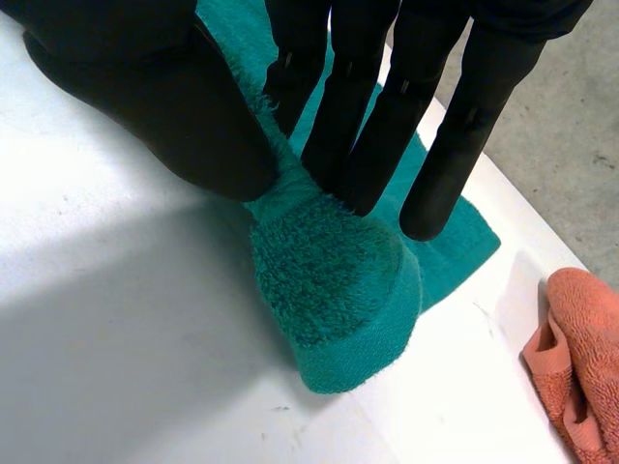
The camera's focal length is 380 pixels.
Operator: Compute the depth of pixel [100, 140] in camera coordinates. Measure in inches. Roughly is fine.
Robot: about 7 in
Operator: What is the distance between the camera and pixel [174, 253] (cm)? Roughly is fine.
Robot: about 16 cm
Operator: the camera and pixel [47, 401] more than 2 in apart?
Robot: yes
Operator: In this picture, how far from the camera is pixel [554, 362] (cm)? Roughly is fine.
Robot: about 25 cm
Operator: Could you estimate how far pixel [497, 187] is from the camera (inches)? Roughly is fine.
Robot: about 21 in
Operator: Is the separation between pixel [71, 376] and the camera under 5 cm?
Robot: no
